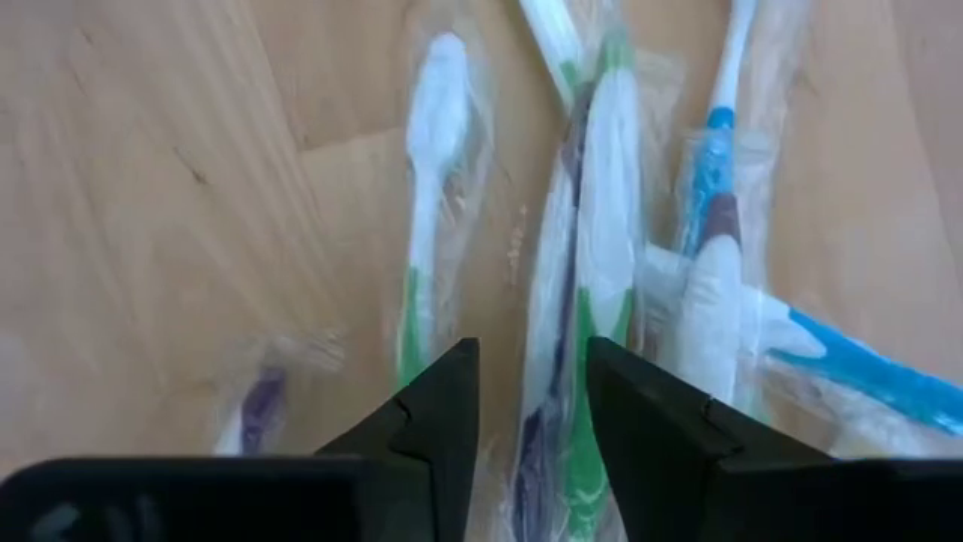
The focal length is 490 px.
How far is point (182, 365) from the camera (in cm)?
11.0
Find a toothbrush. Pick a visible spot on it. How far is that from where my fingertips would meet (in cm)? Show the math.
Where the fingertips would meet: at (530, 356), depth ≈ 10.9 cm
Toothbrush: at (440, 118), depth ≈ 12.0 cm
Forward = object depth − fingertip depth = 12.0 − 10.9 = 1.1 cm
Right of the fingertips ≈ -2.1 cm
Down from the fingertips ≈ -5.7 cm
Total distance = √(forward² + right² + down²) = √(1.1² + (-2.1)² + (-5.7)²) = 6.2 cm
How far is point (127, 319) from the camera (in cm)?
10.8
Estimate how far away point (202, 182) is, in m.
0.11
